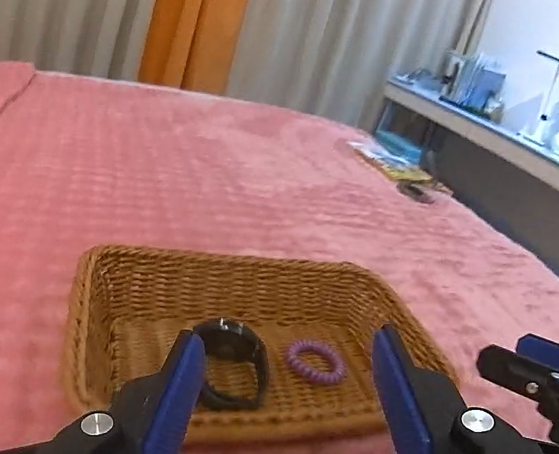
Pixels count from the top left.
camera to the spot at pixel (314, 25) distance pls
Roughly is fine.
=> about 7 feet
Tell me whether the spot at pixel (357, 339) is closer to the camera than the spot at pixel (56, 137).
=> yes
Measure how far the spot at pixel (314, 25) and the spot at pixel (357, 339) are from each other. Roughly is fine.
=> about 6 feet
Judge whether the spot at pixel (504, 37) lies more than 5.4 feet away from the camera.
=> yes
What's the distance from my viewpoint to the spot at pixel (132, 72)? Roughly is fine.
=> about 6 feet
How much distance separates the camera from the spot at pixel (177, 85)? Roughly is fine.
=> about 6 feet
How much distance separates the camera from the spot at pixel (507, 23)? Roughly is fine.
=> about 7 feet
